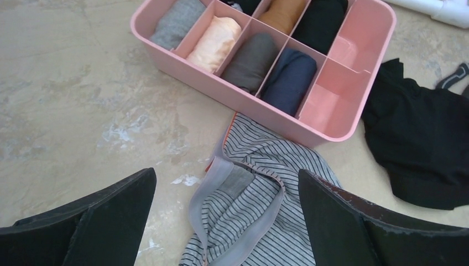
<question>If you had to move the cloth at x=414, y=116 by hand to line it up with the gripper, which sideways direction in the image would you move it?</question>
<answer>left</answer>
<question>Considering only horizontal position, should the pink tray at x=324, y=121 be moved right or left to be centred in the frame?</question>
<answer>left</answer>
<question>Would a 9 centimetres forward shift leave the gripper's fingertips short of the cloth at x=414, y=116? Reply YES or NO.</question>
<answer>YES</answer>
